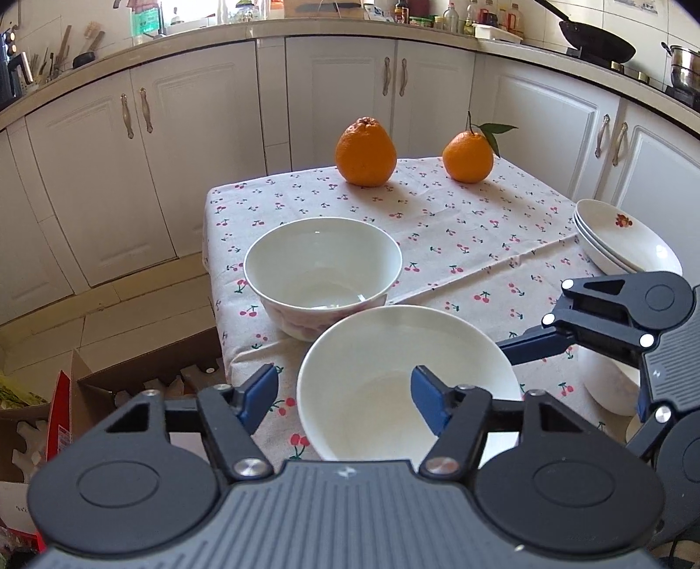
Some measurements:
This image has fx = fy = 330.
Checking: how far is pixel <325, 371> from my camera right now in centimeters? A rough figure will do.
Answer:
17 cm
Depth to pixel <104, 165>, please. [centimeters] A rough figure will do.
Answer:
73 cm
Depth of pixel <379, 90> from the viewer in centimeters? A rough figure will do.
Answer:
96 cm
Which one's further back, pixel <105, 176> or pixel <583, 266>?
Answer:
pixel <105, 176>
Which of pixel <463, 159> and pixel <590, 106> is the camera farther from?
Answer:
pixel <590, 106>
